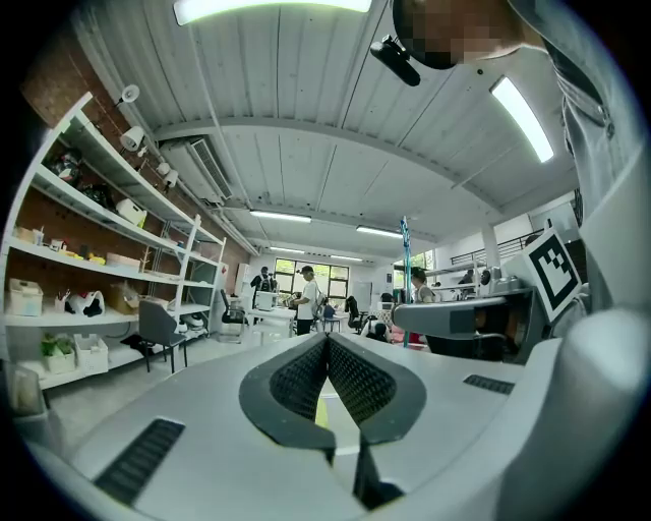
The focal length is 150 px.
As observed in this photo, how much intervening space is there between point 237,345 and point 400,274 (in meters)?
6.89

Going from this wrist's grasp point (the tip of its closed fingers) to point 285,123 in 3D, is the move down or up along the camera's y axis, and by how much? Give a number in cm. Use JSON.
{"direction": "up", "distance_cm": 159.7}

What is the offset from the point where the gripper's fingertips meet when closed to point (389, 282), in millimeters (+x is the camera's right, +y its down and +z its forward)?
(2869, 993, 6527)

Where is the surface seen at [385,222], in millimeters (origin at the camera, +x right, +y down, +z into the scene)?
(1520, -947, 3733)

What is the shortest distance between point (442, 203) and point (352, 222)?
204.4cm

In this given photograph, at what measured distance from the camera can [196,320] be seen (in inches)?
91.09

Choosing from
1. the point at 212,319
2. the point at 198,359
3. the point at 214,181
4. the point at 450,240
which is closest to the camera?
the point at 198,359

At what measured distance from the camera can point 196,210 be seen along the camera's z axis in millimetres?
2669

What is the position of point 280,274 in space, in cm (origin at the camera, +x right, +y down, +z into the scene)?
(-180.9, 59.8, 600.1)

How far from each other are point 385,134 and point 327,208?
204.6 cm

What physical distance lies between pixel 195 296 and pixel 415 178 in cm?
475.2

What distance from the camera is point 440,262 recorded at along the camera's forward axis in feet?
29.32

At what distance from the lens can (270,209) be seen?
3.40 metres

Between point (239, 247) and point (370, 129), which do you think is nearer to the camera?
point (370, 129)

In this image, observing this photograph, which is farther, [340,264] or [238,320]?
[340,264]

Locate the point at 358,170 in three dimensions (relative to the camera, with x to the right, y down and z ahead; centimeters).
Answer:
(52.0, -140.1, 220.1)

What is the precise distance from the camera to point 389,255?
5.84 meters

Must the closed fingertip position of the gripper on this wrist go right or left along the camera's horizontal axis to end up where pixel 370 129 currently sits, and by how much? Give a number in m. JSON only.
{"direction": "right", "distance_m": 0.537}

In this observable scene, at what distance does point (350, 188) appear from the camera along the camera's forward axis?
266.7cm

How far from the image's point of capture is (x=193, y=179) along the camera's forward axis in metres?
1.93

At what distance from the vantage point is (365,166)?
209.6 centimetres

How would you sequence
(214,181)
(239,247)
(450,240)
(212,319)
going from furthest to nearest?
(239,247) → (450,240) → (212,319) → (214,181)

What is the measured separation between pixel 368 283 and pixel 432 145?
5.58 metres

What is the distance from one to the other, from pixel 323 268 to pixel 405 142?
17.013 ft

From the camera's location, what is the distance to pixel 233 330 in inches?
134.39

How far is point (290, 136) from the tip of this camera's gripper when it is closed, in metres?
2.33

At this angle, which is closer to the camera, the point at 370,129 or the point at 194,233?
the point at 370,129
